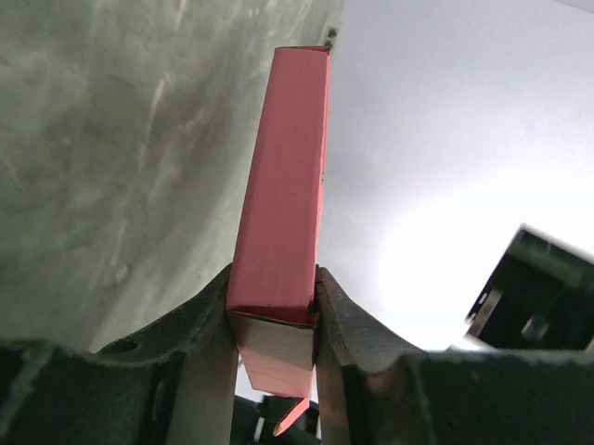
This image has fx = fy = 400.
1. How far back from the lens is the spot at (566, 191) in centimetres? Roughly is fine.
73 centimeters
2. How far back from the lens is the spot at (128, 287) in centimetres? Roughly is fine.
14 centimeters
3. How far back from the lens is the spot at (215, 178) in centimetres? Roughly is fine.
21 centimeters
